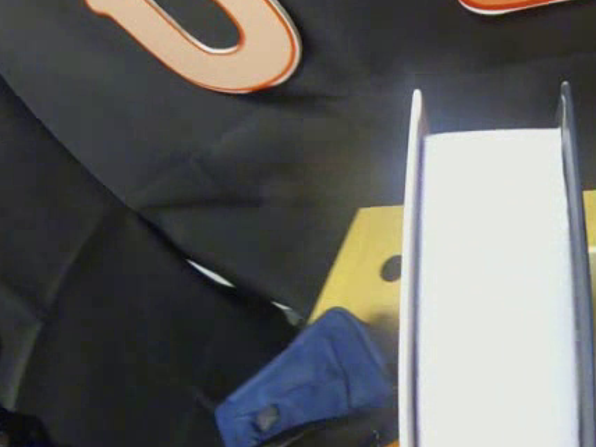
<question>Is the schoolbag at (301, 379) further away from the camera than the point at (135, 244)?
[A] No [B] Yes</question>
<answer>A</answer>
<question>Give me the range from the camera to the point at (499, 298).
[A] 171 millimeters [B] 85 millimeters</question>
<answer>B</answer>
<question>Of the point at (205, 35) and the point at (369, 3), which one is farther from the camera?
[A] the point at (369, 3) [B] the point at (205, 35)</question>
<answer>B</answer>
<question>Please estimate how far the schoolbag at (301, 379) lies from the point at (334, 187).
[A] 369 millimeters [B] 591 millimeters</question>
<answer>A</answer>
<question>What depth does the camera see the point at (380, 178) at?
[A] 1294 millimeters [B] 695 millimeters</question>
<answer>B</answer>
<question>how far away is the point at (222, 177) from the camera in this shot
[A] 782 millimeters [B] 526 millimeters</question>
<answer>A</answer>
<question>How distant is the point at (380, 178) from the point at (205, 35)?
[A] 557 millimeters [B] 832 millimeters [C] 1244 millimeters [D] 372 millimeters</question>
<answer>D</answer>
